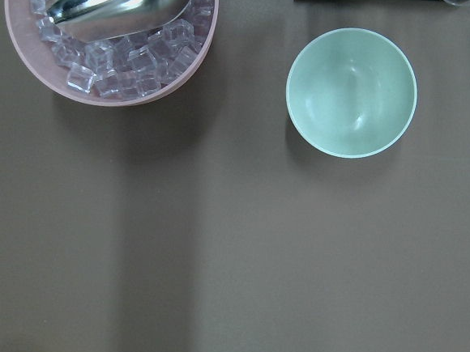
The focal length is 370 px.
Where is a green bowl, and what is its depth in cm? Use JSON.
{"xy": [350, 93], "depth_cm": 43.6}
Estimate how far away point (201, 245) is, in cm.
43.8
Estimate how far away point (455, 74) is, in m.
0.45
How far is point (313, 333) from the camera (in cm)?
43.6
